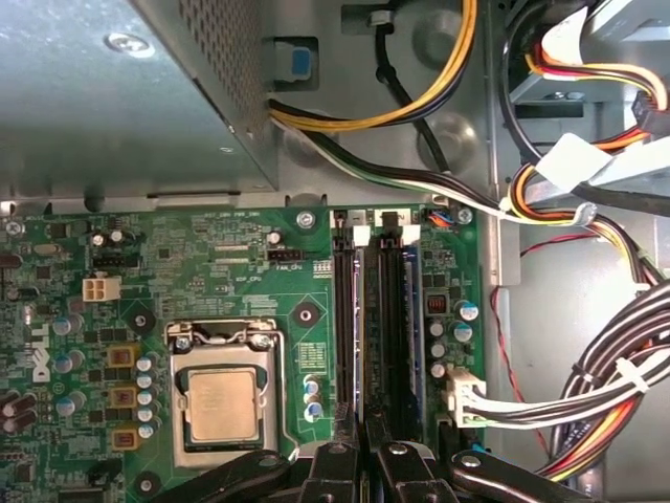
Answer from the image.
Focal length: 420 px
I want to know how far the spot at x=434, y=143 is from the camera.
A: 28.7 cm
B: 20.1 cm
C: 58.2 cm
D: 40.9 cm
B

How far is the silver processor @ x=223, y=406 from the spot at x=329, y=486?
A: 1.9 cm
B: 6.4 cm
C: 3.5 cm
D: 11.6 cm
D

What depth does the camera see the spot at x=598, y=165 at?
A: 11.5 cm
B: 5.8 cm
A

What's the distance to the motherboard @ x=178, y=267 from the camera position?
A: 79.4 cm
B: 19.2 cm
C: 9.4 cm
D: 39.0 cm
B

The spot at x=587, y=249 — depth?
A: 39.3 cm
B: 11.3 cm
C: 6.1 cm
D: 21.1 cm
D

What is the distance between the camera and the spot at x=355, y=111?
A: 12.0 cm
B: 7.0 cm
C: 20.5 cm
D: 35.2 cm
C

